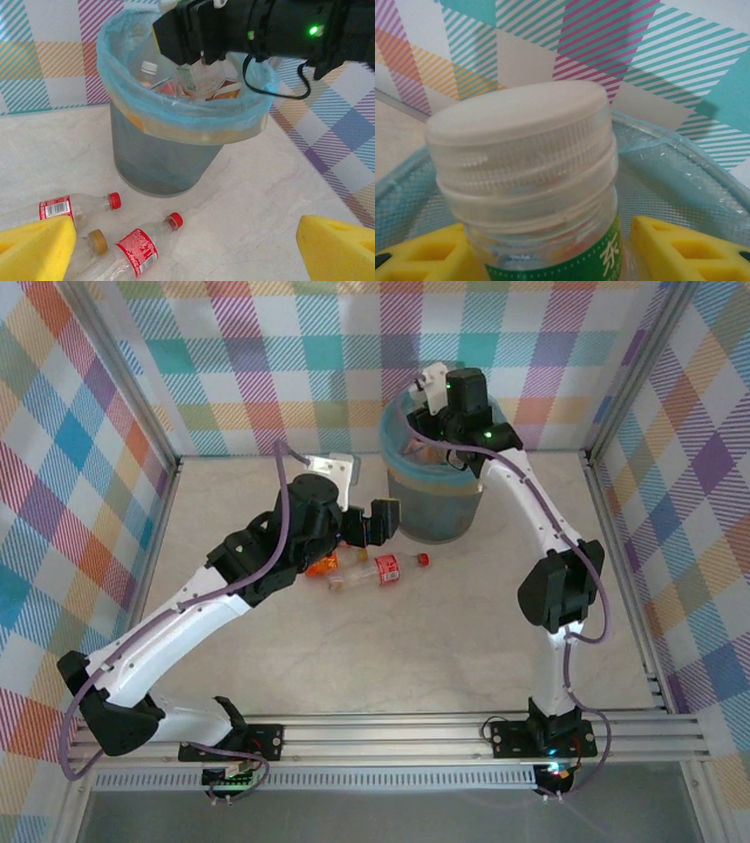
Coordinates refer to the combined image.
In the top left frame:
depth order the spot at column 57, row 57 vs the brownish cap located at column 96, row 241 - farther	the spot at column 57, row 57
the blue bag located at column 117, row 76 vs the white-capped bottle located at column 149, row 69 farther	the white-capped bottle
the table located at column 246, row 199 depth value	53.9 centimeters
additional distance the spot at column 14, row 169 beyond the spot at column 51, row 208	8.6 centimeters
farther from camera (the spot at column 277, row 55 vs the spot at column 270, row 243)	the spot at column 270, row 243
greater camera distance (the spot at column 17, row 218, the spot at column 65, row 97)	the spot at column 65, row 97
